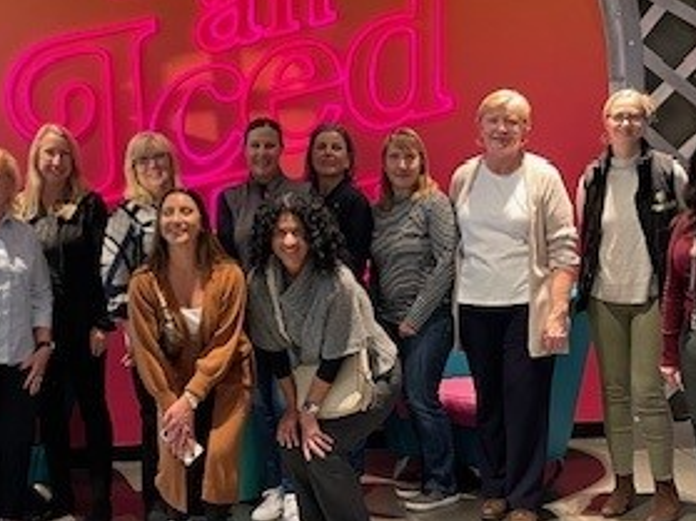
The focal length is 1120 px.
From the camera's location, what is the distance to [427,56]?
4.99 meters

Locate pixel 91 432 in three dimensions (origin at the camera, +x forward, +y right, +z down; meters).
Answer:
(4.15, -0.95, 0.64)

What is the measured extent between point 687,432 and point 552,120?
156 centimetres

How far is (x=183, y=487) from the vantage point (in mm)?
3777

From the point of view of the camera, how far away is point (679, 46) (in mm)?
5048

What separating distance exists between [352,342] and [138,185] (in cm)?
101

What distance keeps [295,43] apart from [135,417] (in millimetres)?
1813

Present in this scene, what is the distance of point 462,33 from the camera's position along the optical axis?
5.01 m

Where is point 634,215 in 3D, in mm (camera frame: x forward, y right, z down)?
(3959, 1006, -159)

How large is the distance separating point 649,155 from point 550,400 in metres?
0.96

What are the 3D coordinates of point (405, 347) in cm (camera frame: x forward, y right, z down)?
(420, 21, 32)

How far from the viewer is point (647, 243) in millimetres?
3947

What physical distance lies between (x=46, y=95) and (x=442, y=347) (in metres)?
2.07

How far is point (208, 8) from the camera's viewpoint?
4861 millimetres

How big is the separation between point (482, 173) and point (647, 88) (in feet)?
4.52

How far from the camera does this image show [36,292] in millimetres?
3797

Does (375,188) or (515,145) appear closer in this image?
(515,145)

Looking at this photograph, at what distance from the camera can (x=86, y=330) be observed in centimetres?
404

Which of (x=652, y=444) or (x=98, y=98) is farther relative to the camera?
(x=98, y=98)

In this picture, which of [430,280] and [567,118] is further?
[567,118]

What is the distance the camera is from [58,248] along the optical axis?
3.97 meters
